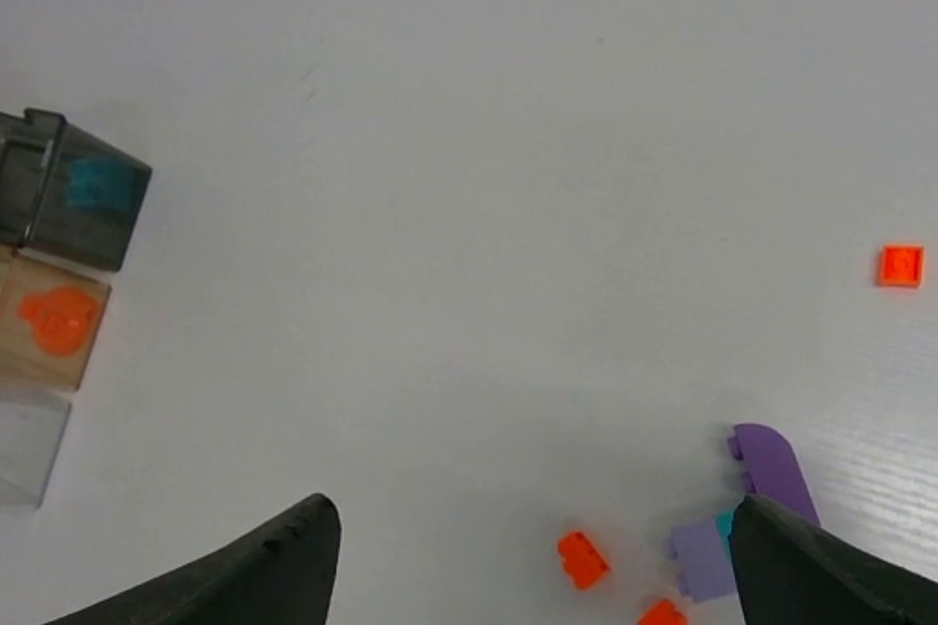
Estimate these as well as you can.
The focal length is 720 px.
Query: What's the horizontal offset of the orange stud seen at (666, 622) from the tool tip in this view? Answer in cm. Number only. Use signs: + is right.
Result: 5.5
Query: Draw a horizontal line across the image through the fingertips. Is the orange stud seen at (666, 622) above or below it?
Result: below
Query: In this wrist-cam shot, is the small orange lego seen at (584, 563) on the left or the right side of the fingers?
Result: right
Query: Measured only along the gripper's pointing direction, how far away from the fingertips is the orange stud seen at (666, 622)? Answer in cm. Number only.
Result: 5.2
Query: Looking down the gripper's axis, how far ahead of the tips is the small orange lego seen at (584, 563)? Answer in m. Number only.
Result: 0.079
